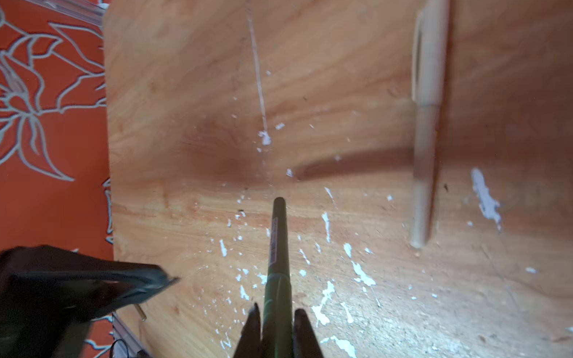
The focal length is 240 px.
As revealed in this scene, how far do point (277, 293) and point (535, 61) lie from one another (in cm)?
16.3

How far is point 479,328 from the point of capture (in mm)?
140

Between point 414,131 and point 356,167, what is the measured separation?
43mm

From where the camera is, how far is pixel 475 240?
141 millimetres

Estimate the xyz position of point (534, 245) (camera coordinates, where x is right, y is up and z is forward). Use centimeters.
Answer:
(12.3, -3.1, 12.6)

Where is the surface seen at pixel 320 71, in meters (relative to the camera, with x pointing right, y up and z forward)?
(0.027, 0.083, 0.203)

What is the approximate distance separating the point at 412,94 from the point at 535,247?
0.327 feet

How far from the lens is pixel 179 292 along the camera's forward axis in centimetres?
37.4

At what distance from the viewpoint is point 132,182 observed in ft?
1.621

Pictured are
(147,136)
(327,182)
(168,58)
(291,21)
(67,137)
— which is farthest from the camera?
(67,137)

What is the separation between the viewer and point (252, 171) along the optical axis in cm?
26.0

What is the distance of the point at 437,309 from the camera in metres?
0.153

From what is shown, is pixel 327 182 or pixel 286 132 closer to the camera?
pixel 327 182

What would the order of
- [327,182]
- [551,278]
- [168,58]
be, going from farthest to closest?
[168,58]
[327,182]
[551,278]

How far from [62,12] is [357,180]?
0.819 metres

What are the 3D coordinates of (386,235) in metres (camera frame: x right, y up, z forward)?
(0.069, -0.037, 0.172)

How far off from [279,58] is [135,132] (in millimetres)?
387

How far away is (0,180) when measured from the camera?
49.5 centimetres

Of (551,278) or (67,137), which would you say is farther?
(67,137)

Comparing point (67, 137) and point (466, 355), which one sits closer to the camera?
point (466, 355)

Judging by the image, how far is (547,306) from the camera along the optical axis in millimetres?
124

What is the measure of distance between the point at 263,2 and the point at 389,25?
136mm

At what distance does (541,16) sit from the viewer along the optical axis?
0.406 ft
